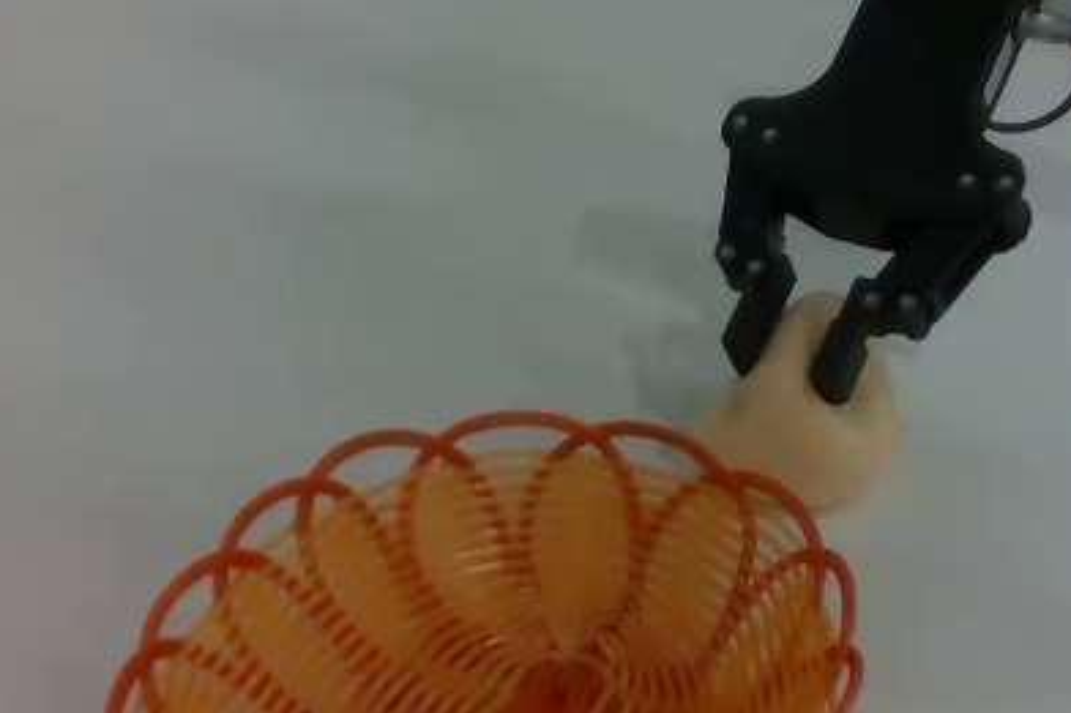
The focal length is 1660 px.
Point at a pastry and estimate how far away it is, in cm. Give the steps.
Location: (829, 435)
Edge pixels: (760, 361), (887, 464)
Span in pixels = √((887 - 760)² + (464 - 361)²) = 164 px
Physical span ≈ 4.9 cm
Distance = focal length · physical span / span in pixels = 1660 · 4.9 / 164 = 49.6 cm
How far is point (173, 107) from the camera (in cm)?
63.9
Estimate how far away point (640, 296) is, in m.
0.556
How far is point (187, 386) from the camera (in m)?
0.481
